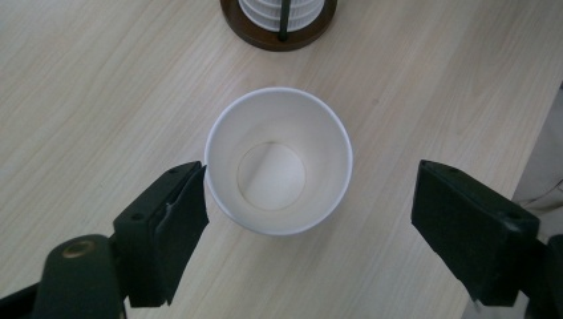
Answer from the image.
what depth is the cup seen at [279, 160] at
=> 24.4cm
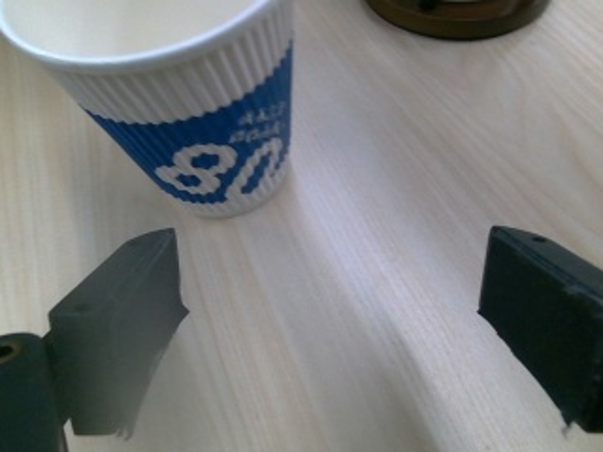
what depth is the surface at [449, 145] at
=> 18.3cm
